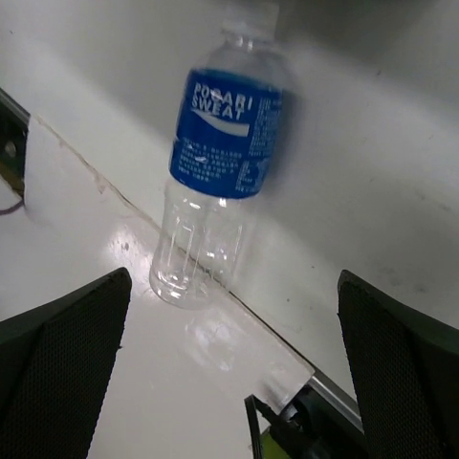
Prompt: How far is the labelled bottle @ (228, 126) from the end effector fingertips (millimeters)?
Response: 103 mm

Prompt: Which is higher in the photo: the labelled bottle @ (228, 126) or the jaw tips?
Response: the labelled bottle @ (228, 126)

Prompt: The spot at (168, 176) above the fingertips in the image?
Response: yes

